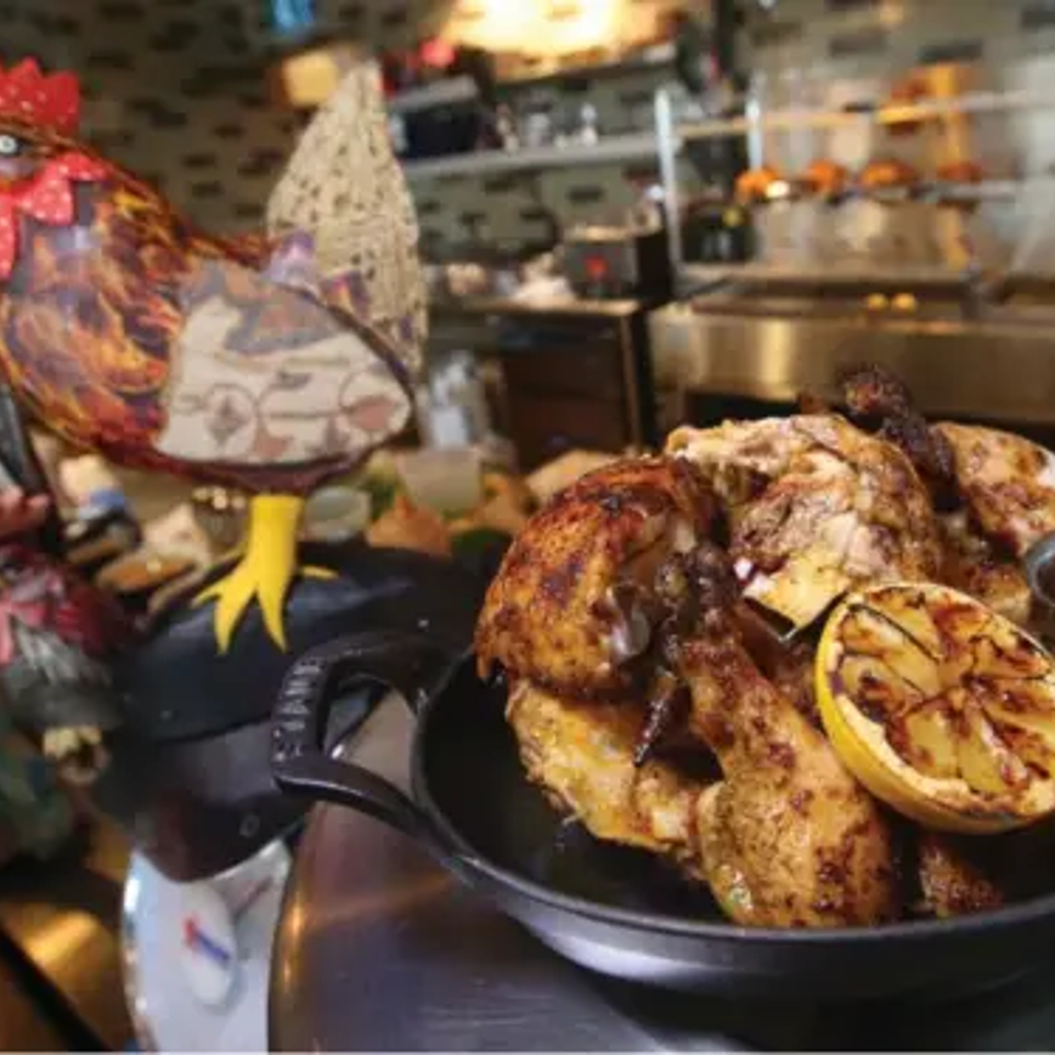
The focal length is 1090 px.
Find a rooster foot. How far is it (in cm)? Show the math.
Position in the image: (263, 571)
Opposite edges: (221, 653), (291, 497)
Apparent size = √((291 - 221)² + (653 - 497)²) = 171 px
Physical size ≈ 8.1 cm
Depth = focal length × physical size / apparent size = 1090 × 8.1 / 171 = 51.6 cm
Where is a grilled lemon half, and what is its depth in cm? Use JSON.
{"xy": [949, 709], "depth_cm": 26.9}
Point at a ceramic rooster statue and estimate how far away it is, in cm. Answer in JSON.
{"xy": [187, 303], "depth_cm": 44.3}
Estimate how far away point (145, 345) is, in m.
0.441
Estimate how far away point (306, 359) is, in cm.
46.1
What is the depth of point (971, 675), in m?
0.278
